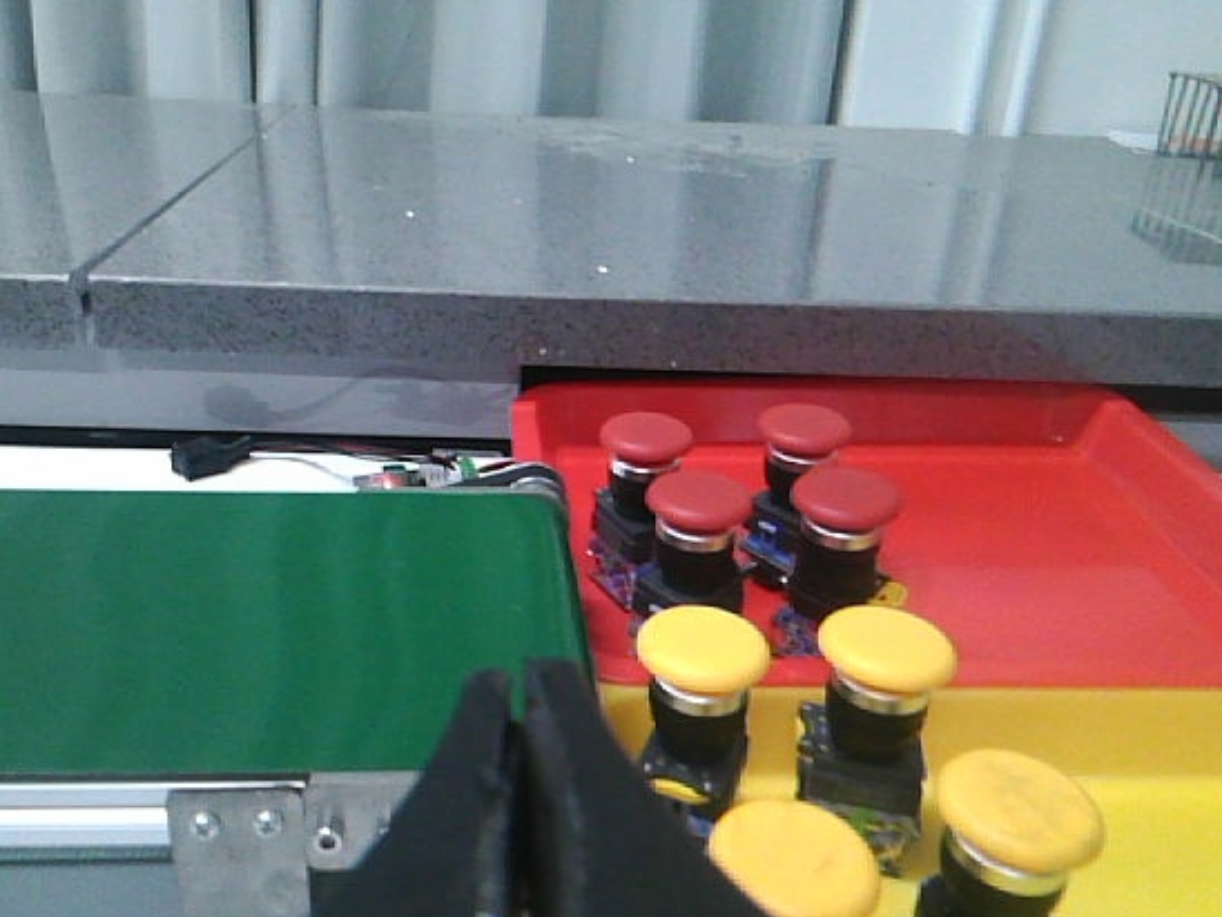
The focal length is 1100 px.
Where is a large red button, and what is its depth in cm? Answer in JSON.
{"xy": [841, 498], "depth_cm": 39.5}
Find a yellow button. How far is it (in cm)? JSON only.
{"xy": [703, 650], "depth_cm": 31.4}
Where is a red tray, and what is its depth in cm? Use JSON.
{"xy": [1060, 534], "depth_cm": 52.5}
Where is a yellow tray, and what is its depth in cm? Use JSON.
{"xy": [1145, 911], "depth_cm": 33.1}
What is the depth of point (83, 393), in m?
0.589
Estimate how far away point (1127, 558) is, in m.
0.508
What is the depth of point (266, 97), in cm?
111.8
